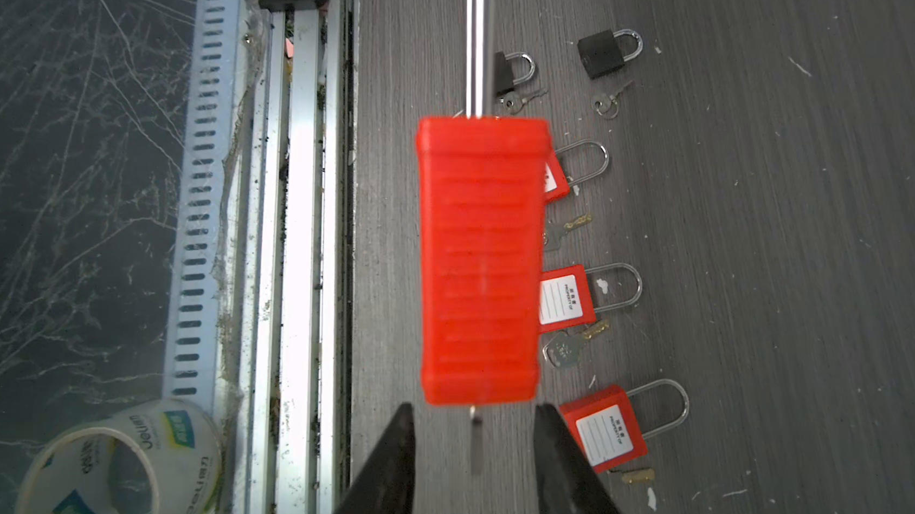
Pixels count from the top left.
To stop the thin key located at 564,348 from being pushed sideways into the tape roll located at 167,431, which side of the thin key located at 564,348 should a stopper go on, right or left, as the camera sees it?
left
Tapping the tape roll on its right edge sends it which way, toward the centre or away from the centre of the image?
away from the centre
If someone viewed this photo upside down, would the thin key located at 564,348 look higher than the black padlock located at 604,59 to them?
yes
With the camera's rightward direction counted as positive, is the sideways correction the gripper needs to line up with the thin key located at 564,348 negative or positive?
positive
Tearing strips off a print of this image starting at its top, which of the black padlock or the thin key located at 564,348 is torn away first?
the black padlock
